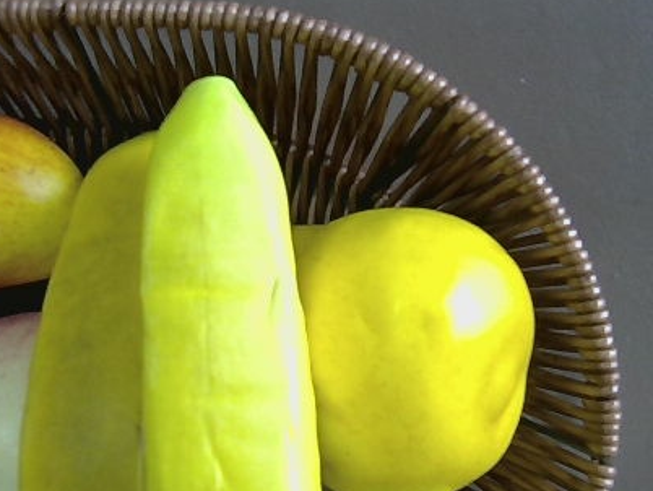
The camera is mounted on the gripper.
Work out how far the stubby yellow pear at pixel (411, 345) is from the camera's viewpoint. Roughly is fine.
approximately 0.17 m
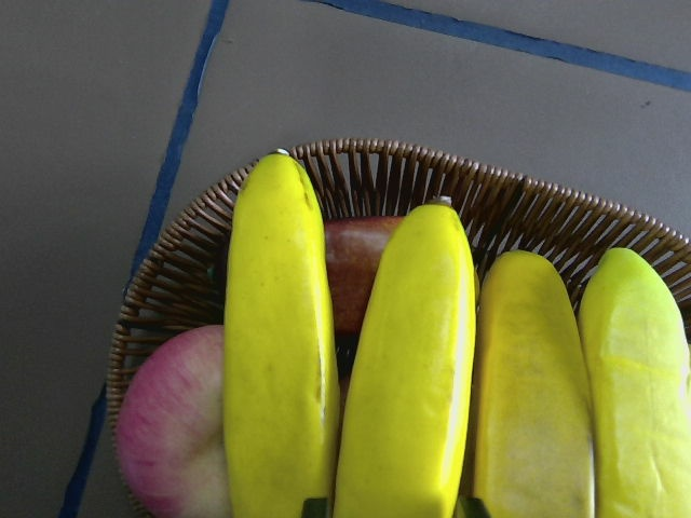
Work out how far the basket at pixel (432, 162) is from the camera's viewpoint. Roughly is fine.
approximately 0.23 m
